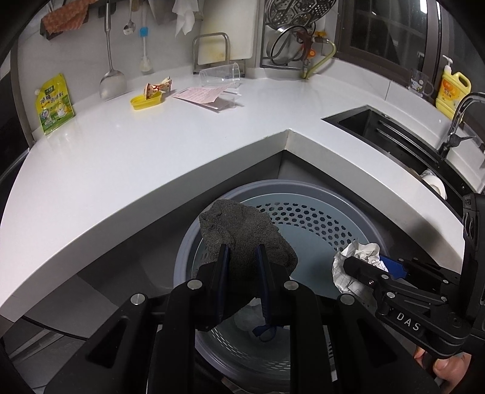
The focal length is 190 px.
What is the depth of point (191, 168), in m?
0.169
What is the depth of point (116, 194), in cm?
14.2
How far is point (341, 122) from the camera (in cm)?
30.4
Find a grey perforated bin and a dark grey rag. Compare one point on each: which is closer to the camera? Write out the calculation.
Grey perforated bin: pixel (317, 220), depth ≈ 28.7 cm
Dark grey rag: pixel (236, 225), depth ≈ 12.8 cm
Compare the depths: 12.8 < 28.7
Closer: dark grey rag
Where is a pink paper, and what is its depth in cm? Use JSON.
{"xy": [194, 95], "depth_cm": 31.8}
